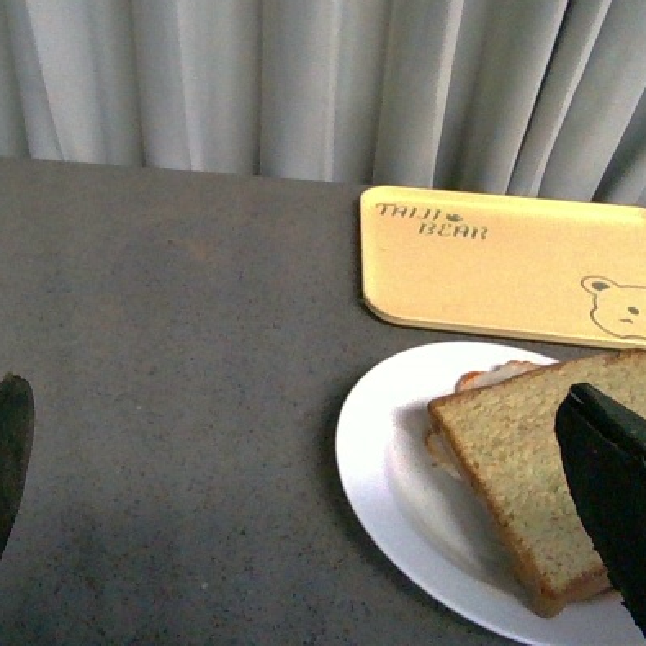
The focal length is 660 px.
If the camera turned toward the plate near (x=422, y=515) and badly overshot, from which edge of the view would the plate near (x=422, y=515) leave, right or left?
left
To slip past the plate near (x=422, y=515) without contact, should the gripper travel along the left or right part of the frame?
left
